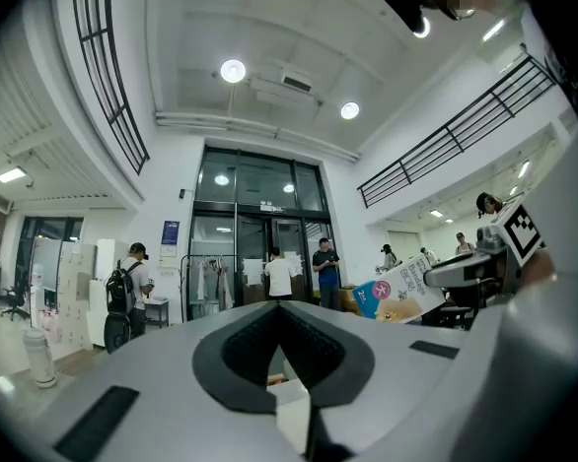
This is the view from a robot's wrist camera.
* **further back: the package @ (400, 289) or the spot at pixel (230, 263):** The spot at pixel (230, 263).
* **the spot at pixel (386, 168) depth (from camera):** 3.72 m.
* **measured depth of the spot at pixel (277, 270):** 2.72 m.
